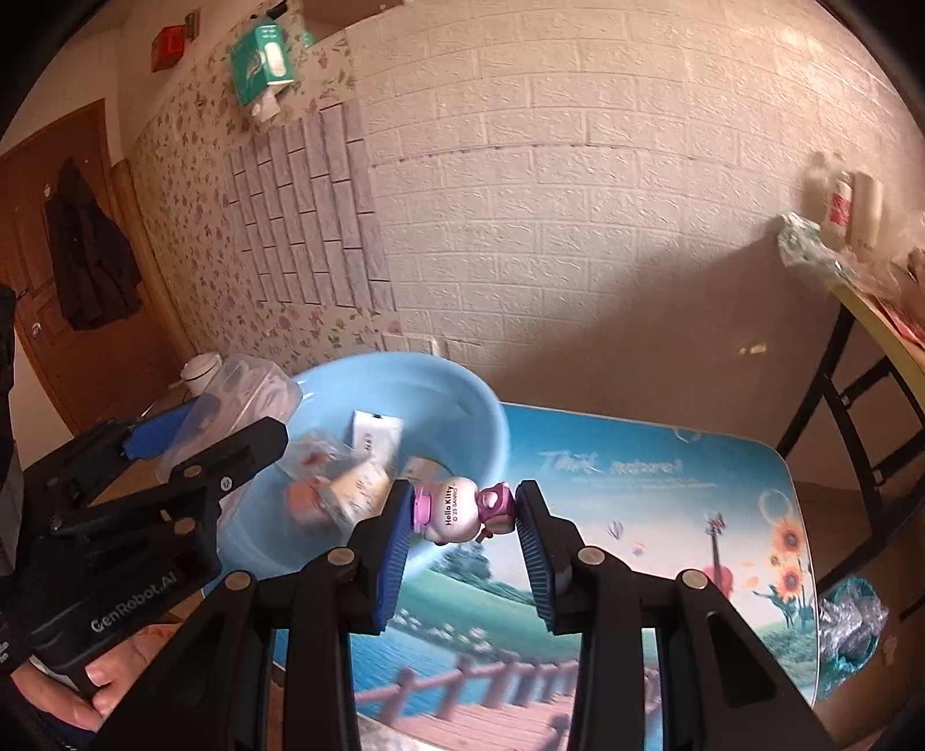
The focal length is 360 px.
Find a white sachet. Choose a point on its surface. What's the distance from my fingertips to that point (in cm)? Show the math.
Where the fingertips would meet: at (466, 494), depth: about 12.9 cm
White sachet: at (376, 434), depth: about 35.9 cm
Ahead = object depth - fingertip depth = 35.9 - 12.9 = 23.0 cm
Right of the fingertips: about -9.1 cm
Down from the fingertips: about 0.2 cm
Total distance = sqrt(ahead^2 + right^2 + down^2) = sqrt(23.0^2 + (-9.1)^2 + 0.2^2) = 24.7 cm
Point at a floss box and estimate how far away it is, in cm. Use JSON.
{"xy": [243, 393], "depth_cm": 14.7}
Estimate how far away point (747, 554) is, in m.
0.222
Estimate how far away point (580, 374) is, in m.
0.837
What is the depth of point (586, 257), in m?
0.655
